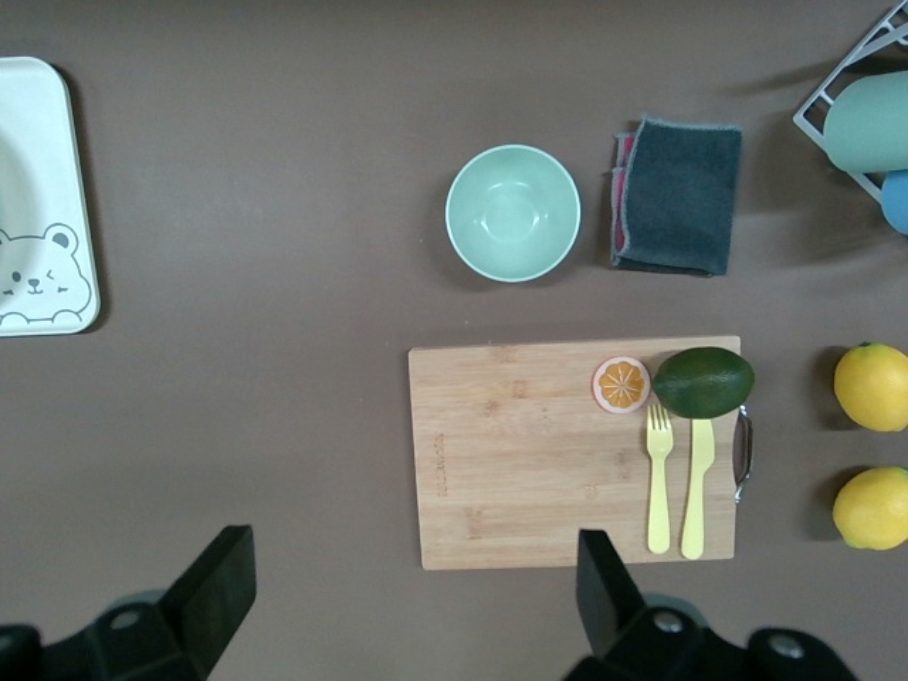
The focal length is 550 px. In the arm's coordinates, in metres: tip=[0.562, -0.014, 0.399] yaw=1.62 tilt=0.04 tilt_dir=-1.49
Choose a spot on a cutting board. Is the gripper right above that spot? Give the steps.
Cutting board: at (525, 464)
Spot straight below the gripper: (459, 356)
Error right in the image ≈ 0.067 m
Error up in the image ≈ -0.114 m
Image right, in the arm's axes = (cos(yaw), sin(yaw)) = (cos(1.62), sin(1.62)) = (-0.049, 0.999)
Image up, in the arm's axes = (-sin(yaw), cos(yaw)) = (-0.999, -0.049)
Move = error right * image right + error up * image up = 0.067 * (-0.049, 0.999) + (-0.114) * (-0.999, -0.049) = (0.111, 0.073) m
New position = tip + move = (0.562, -0.014) + (0.111, 0.073) = (0.673, 0.059) m
Length of the move = sqrt(0.111^2 + 0.073^2) = 0.133 m
Lined up (within 0.02 m)? 0.133 >= 0.02, so no
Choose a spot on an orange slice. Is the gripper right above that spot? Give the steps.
Orange slice: at (622, 376)
Spot straight below the gripper: (459, 356)
Error right in the image ≈ 0.162 m
Error up in the image ≈ -0.021 m
Image right, in the arm's axes = (cos(yaw), sin(yaw)) = (cos(1.62), sin(1.62)) = (-0.049, 0.999)
Image up, in the arm's axes = (-sin(yaw), cos(yaw)) = (-0.999, -0.049)
Move = error right * image right + error up * image up = 0.162 * (-0.049, 0.999) + (-0.021) * (-0.999, -0.049) = (0.013, 0.163) m
New position = tip + move = (0.562, -0.014) + (0.013, 0.163) = (0.575, 0.149) m
Length of the move = sqrt(0.013^2 + 0.163^2) = 0.164 m
Lined up (within 0.02 m)? 0.164 >= 0.02, so no
